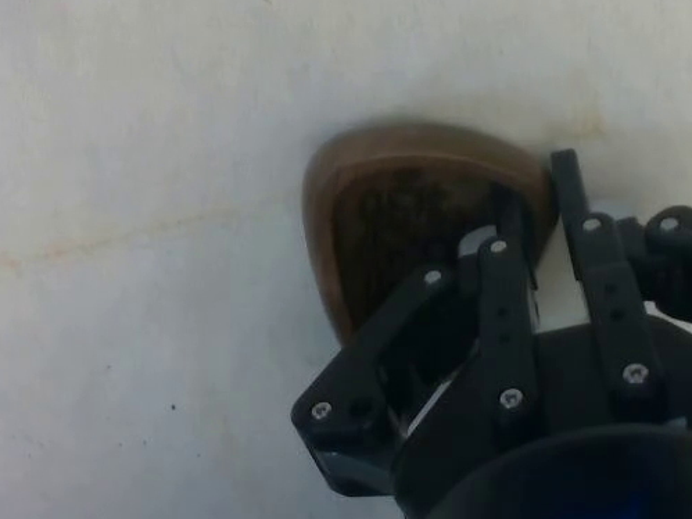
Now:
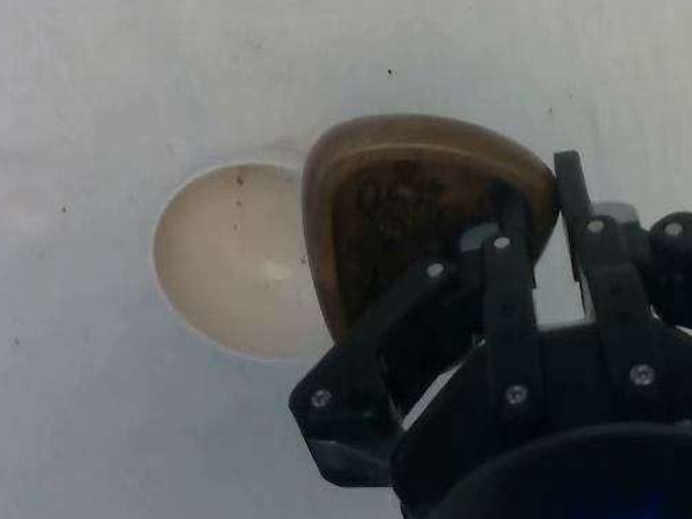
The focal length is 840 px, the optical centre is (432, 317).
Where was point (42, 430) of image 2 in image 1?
out of view
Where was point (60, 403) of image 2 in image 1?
out of view
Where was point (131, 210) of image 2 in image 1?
out of view
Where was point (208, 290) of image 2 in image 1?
out of view
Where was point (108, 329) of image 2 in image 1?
out of view
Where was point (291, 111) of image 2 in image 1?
out of view
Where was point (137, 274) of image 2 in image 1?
out of view
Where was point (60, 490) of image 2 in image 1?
out of view
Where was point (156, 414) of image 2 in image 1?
out of view
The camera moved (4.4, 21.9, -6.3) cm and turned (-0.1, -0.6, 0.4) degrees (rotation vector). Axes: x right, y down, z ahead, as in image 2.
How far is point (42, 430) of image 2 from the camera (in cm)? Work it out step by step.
Same point in image 1: out of view, so can't triangulate
Depth by eye ≈ 56.4 cm
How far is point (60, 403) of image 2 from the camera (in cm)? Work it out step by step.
Same point in image 1: out of view, so can't triangulate
Depth by eye ≈ 54.9 cm
